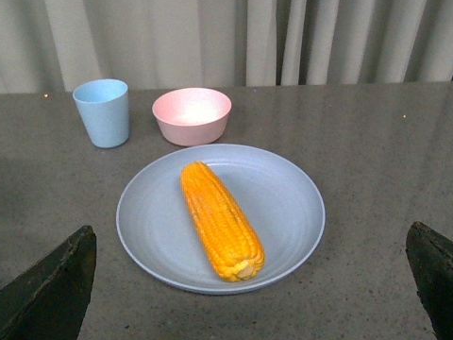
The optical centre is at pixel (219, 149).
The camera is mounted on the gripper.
<question>What are the camera-frame x, y, z coordinates of the corn, in cm? The axes are x right, y down, z forward.</question>
<answer>[1.2, 8.7, 34.5]</answer>
